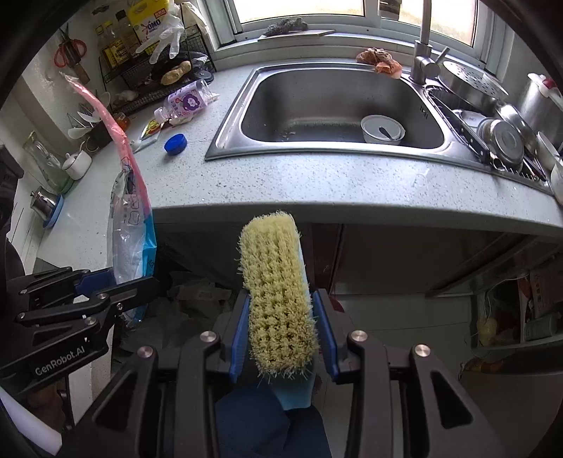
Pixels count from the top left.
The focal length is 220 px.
**Give the depth of the point at x=274, y=122 relative to the camera. Measure in inches.**
21.6

**Compared with the point at x=155, y=158, is the point at x=174, y=327 farther from the camera? True or false?**
true

**is the point at x=366, y=100 nearer to camera compared to the point at x=157, y=236
True or false?**
false

**What's the camera depth reading for the point at x=460, y=191, in inches?**
8.4

**Please report the distance between the lens and the point at x=260, y=167. Measure in inches.**
11.0

**How far apart are the point at x=366, y=100 and the point at x=260, y=167 in real space, point to point, in inches?**
17.9

